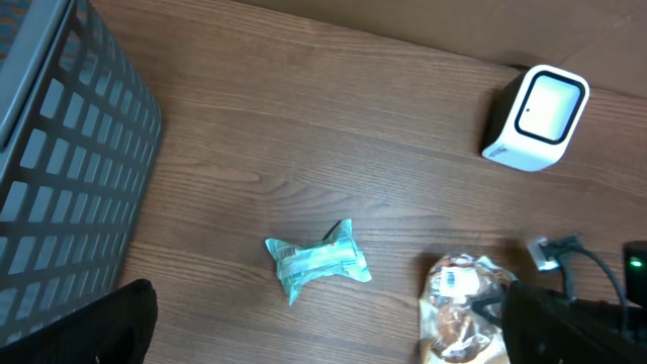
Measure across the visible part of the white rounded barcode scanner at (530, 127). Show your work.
Actual size ≈ 13.9 cm
Edge pixels: (513, 167), (557, 67)
Size in pixels = √((557 - 513)² + (167 - 67)²) = 109 px
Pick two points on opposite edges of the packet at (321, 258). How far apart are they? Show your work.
Actual size ≈ 10.6 cm
Edge pixels: (277, 272), (358, 247)
Size in pixels = √((358 - 277)² + (272 - 247)²) = 85 px
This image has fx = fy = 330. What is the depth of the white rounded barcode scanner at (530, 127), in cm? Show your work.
Distance from the camera = focal length × actual size / size in pixels = 330 × 13.9 / 109 = 42.1 cm
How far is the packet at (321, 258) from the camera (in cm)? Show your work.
Distance from the camera = focal length × actual size / size in pixels = 330 × 10.6 / 85 = 41.2 cm
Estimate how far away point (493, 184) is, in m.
0.484
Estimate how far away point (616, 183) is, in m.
0.500
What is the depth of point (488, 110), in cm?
50.2
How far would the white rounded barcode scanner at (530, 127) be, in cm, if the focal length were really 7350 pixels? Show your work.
Distance from the camera = focal length × actual size / size in pixels = 7350 × 13.9 / 109 = 937.3 cm
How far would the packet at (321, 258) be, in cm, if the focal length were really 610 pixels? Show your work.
Distance from the camera = focal length × actual size / size in pixels = 610 × 10.6 / 85 = 76.1 cm
